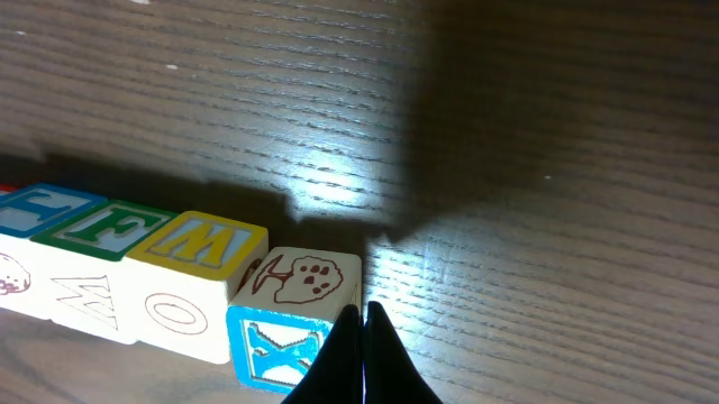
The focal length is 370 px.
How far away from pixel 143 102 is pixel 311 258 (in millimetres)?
69

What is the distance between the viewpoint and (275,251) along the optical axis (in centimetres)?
11.5

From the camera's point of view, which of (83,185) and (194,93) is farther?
(83,185)

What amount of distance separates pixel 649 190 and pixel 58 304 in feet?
0.55

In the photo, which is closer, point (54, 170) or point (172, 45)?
point (172, 45)

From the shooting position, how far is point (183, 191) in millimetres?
119

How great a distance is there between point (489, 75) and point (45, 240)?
127 mm

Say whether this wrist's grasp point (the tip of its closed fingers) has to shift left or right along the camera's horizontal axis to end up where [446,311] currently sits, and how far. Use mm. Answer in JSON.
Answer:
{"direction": "right", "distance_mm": 29}

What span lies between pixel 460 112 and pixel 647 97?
0.135 feet

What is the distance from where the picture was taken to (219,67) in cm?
10.0

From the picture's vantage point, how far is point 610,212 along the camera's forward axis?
0.307ft

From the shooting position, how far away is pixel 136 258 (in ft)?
0.32

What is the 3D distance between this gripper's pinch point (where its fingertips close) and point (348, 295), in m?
0.01

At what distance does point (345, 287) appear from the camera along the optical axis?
10.1 cm

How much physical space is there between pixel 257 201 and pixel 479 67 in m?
0.07

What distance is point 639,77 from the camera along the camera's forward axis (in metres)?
0.08

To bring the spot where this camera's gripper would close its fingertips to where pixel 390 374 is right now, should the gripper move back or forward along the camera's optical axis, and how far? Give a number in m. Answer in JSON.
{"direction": "back", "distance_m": 0.035}

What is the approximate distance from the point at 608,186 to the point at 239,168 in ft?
0.33

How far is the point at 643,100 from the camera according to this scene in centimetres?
8.2

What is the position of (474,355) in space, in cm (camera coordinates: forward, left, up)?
(12.1, -3.9, -5.2)

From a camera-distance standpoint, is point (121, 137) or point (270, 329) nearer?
point (270, 329)

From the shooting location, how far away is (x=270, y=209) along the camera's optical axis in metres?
0.11

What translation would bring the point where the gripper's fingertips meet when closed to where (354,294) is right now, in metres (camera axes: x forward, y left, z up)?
(0.009, 0.000, 0.008)

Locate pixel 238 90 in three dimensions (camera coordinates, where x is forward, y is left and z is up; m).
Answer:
(0.101, 0.033, 0.031)

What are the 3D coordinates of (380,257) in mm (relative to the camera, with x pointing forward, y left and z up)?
(113, -7, -18)
